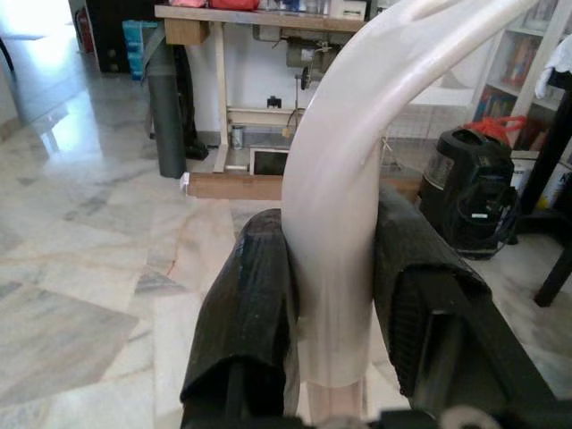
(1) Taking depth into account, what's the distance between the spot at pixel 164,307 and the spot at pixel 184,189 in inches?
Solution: 23.7in.
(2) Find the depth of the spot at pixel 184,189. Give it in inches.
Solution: 57.7in.
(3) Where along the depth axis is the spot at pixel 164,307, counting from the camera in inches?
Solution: 38.9in.
